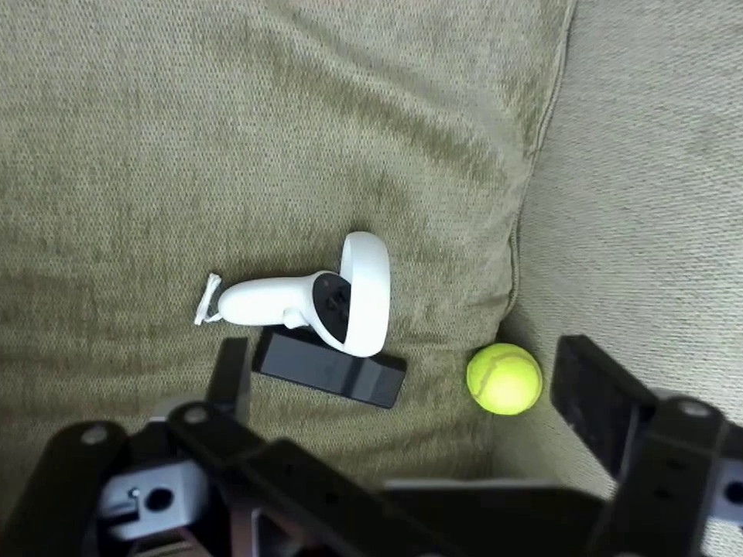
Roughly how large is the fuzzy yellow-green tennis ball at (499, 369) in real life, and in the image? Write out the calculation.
True size ≈ 6.1 cm
Edges: (488, 347), (521, 412)
Size in pixels = √((521 - 488)² + (412 - 347)²) = 73 px
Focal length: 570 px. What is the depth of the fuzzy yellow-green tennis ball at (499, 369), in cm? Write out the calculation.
Depth = focal length · true size / size in pixels = 570 · 6.1 / 73 = 47.6 cm
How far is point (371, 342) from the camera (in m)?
0.407
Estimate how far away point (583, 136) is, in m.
0.435
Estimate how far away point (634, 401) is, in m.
0.125
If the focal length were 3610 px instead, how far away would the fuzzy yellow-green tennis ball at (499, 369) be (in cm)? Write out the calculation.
Depth = focal length · true size / size in pixels = 3610 · 6.1 / 73 = 301.7 cm
